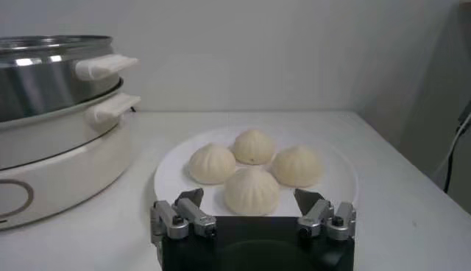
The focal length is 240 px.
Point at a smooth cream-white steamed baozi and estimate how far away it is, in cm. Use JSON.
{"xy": [211, 163], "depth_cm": 38.0}
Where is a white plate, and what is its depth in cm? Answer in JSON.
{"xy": [337, 185], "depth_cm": 39.1}
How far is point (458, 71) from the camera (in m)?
0.651
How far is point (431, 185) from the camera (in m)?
0.413
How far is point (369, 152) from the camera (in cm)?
51.1
